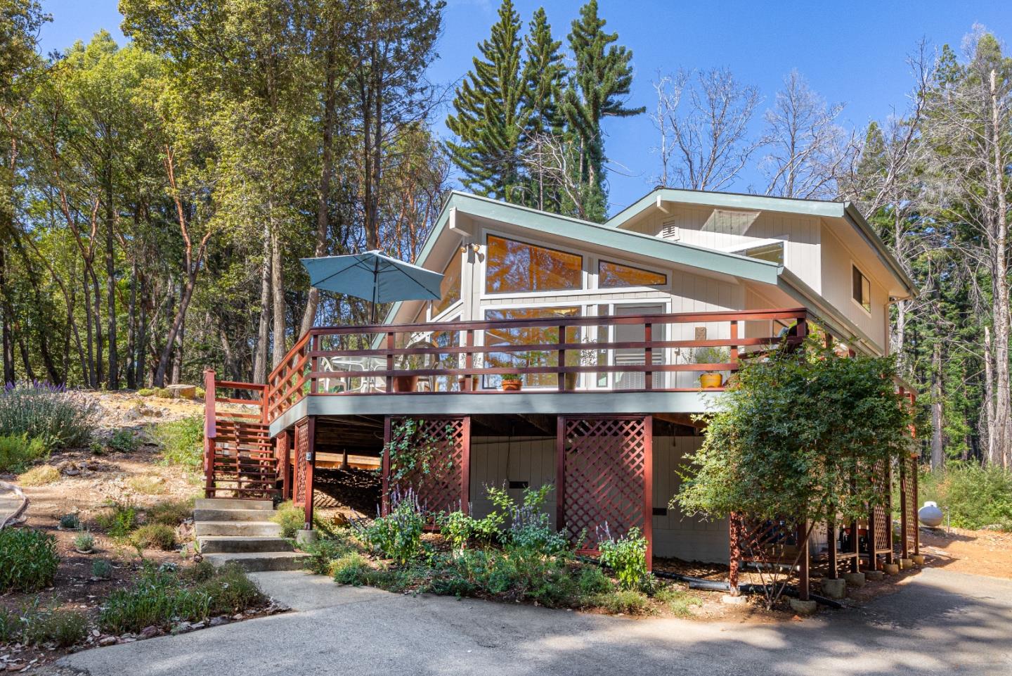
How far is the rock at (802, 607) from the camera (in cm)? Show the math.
Opposite edges: (789, 604), (817, 607)
True size ≈ 30.5 cm
Apparent size = √((817 - 789)² + (607 - 604)²) = 28 px
Focal length ≈ 750 px
Distance = focal length · true size / apparent size = 750 · 30.5 / 28 = 817.0 cm
